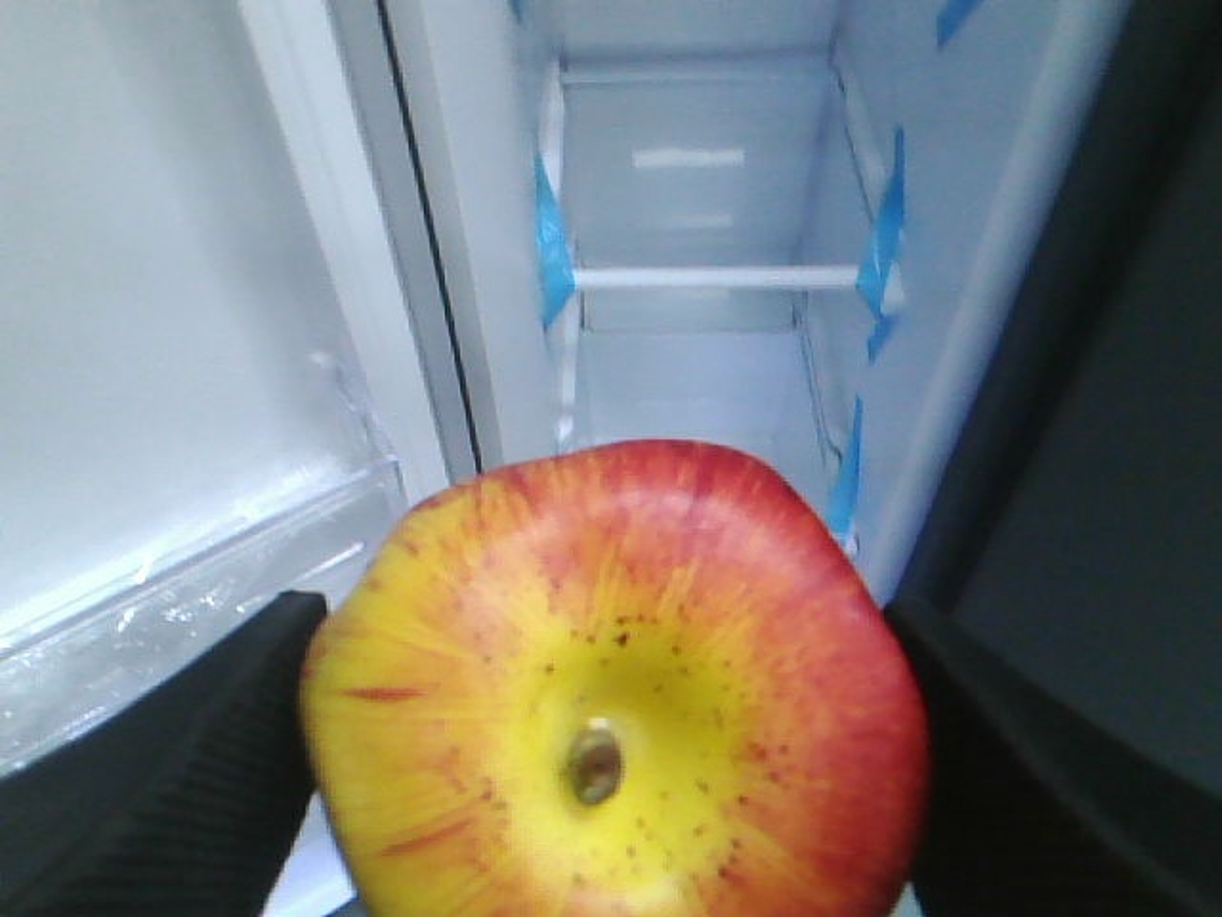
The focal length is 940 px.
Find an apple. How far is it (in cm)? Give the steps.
Position in the image: (611, 688)
Endpoints: (304, 679), (913, 679)
Size in the image = 913 - 304 = 609 px
True size: about 6.6 cm
Depth = focal length * true size / size in the image = 940 * 6.6 / 609 = 10.2 cm
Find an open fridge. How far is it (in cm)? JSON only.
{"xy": [705, 172], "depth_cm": 107.6}
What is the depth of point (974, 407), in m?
0.684
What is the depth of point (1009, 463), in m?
0.663
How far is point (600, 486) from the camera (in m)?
0.101
